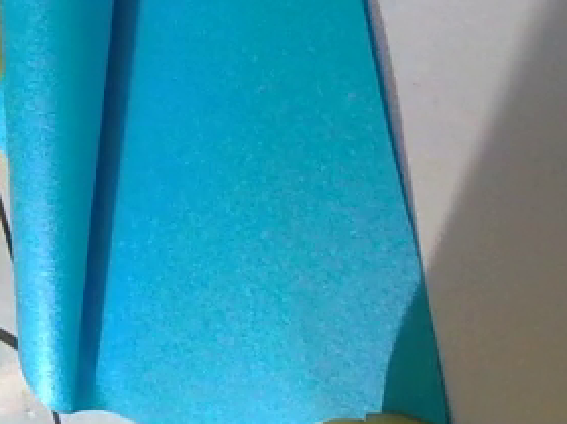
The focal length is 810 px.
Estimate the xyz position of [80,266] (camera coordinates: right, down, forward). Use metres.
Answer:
(-0.032, 0.009, 0.130)

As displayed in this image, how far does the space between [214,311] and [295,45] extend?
4.4cm

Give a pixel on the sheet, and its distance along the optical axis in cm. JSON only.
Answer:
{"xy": [226, 118], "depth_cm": 9.7}

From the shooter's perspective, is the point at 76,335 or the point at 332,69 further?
the point at 76,335

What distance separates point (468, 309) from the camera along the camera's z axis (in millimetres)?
78

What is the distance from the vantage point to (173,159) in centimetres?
10.8

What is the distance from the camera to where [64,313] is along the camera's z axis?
0.136m

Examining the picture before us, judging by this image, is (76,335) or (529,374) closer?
(529,374)

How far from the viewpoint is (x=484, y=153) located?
0.070m

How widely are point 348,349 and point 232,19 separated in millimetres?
40

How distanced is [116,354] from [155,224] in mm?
36

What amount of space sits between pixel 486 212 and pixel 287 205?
2.8 centimetres

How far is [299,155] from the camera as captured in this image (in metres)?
0.089

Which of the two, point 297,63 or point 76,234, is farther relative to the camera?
point 76,234

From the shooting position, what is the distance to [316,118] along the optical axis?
85 mm

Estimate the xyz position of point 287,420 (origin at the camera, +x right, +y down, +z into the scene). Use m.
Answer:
(0.001, 0.028, 0.108)

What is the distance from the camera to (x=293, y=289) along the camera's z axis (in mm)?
98

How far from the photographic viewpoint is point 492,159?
0.229 ft
